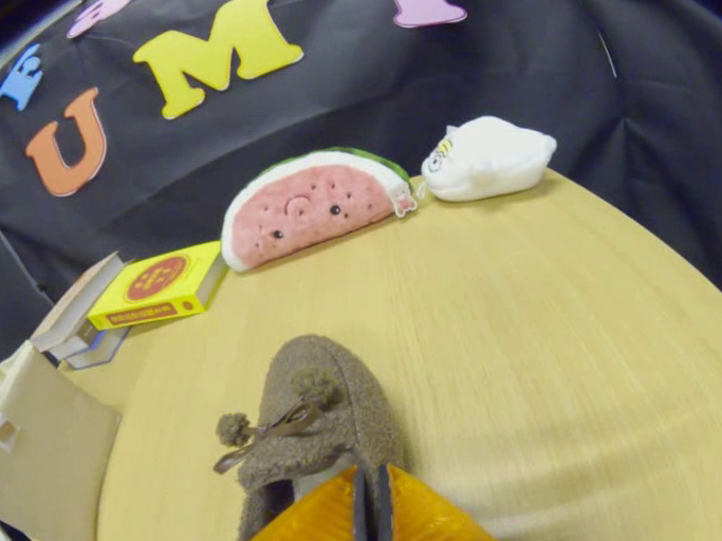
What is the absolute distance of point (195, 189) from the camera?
29.17 inches

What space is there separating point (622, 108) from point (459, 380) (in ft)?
2.876

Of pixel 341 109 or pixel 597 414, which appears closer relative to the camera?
pixel 597 414

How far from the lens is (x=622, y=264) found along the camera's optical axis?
27.0cm

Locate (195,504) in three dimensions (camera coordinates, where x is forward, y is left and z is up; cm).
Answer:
(19.0, 14.7, -21.2)

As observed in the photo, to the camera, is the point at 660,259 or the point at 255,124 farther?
the point at 255,124

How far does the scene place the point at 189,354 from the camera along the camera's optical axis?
386mm

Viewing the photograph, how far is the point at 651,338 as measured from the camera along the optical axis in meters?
0.190

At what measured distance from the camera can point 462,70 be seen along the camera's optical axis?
23.89 inches

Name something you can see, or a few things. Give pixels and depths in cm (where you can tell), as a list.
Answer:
- desk (548, 355): 22.0 cm
- fuzzy brown shoe (319, 422)

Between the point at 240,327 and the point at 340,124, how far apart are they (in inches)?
21.25

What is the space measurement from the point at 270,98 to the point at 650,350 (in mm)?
805

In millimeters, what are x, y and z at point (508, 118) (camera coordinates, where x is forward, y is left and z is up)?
(663, -327, 420)

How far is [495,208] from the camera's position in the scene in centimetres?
44.1

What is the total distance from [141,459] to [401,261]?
1.304 ft

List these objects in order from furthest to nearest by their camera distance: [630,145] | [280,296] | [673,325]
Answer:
1. [630,145]
2. [280,296]
3. [673,325]

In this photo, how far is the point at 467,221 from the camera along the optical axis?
431mm

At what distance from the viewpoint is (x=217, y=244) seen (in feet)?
1.889
